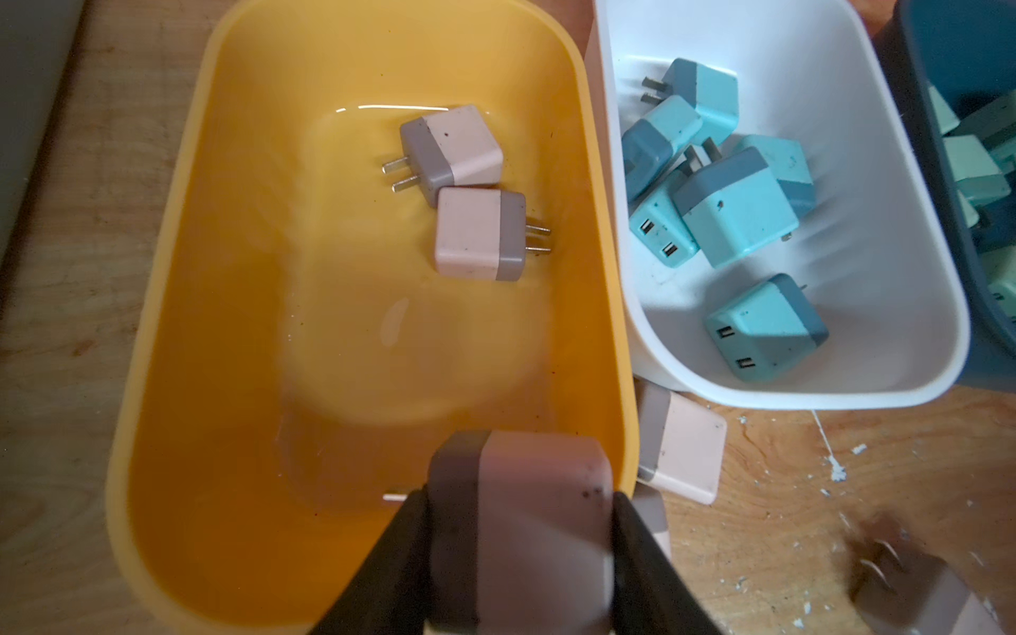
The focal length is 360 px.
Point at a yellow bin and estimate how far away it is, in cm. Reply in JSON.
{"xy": [315, 360], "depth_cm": 17.8}
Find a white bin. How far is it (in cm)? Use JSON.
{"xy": [865, 252], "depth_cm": 19.3}
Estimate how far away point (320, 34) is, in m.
0.179
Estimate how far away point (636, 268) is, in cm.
21.3
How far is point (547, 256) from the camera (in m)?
0.203
